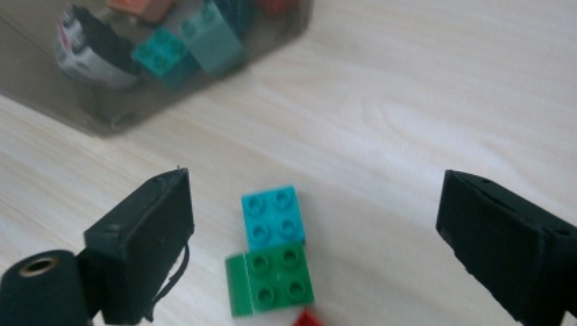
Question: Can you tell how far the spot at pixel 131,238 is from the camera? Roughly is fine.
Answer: Roughly 6 centimetres from the viewpoint.

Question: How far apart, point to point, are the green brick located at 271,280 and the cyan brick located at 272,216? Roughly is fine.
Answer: Approximately 3 centimetres.

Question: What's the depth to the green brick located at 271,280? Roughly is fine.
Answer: The depth is 15 centimetres.

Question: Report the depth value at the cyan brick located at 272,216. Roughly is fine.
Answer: Around 17 centimetres.

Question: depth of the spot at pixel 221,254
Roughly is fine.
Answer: 18 centimetres from the camera.

